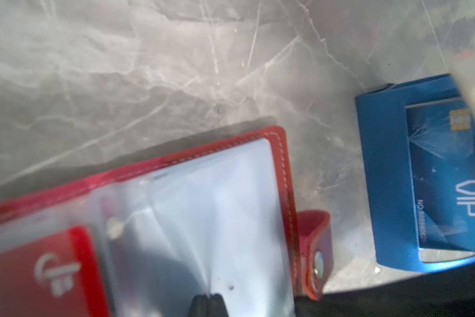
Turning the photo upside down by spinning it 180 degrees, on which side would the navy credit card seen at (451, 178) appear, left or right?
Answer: left
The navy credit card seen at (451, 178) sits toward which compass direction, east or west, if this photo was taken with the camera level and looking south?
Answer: west
